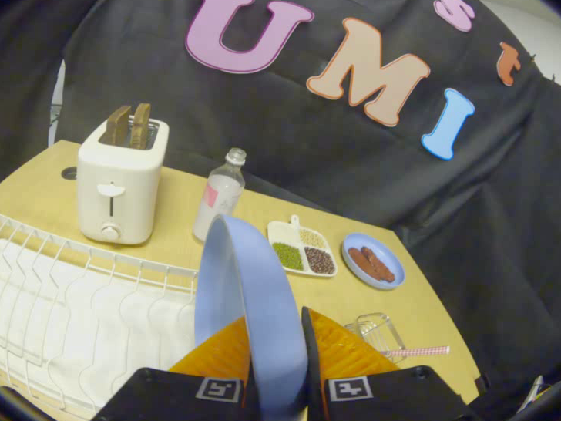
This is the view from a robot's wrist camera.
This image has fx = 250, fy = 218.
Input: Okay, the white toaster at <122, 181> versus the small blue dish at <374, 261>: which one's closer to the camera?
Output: the white toaster
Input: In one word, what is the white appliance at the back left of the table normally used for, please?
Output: Toasting
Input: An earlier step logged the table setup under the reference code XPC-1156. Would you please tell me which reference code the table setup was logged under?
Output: The table setup was logged under the reference code XPC-1156.
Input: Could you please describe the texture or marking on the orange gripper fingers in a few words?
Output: Ridged, with black-and-white square markers below
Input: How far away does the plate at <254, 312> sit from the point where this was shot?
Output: 3.5 inches
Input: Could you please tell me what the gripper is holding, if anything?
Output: The gripper is holding a light blue plate or shallow dish.
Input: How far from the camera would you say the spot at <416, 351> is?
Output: 9.6 inches
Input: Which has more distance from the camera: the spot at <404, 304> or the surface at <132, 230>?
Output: the spot at <404, 304>
